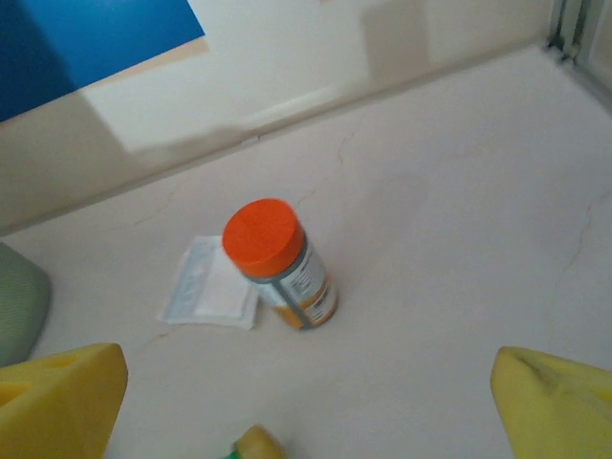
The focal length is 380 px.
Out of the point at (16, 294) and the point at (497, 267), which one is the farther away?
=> The point at (16, 294)
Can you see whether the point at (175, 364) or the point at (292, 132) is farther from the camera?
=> The point at (292, 132)
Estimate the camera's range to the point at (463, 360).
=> 0.256 m
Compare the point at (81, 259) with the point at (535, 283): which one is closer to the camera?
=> The point at (535, 283)
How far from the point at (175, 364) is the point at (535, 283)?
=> 0.296 m
